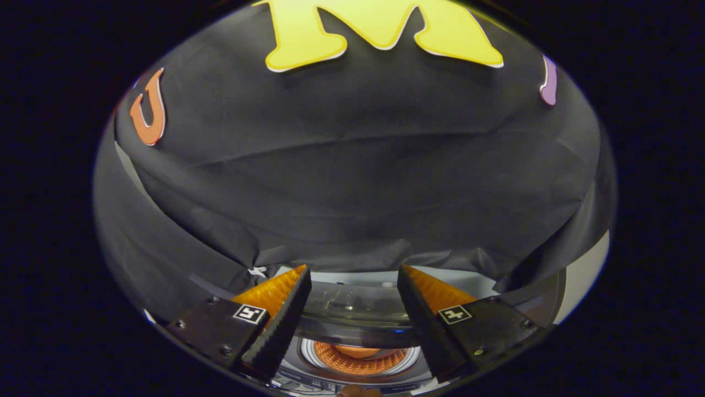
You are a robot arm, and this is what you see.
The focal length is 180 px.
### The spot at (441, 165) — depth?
~379 millimetres

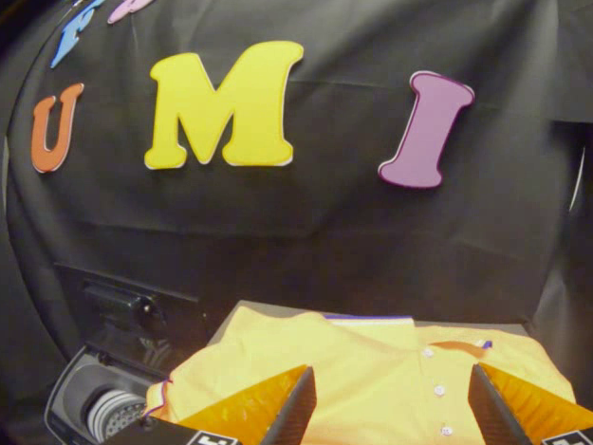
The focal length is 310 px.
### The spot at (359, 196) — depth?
~643 millimetres

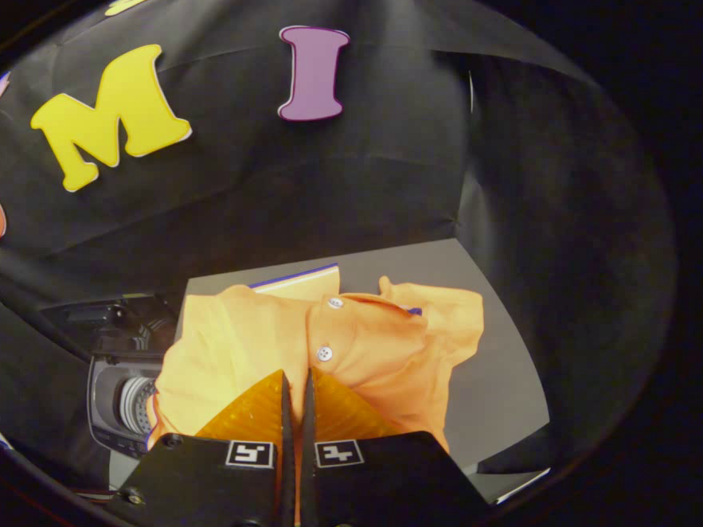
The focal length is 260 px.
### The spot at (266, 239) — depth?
~716 millimetres

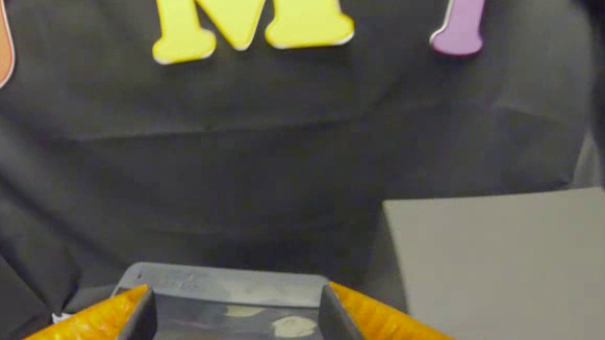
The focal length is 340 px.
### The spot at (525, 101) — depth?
~631 millimetres

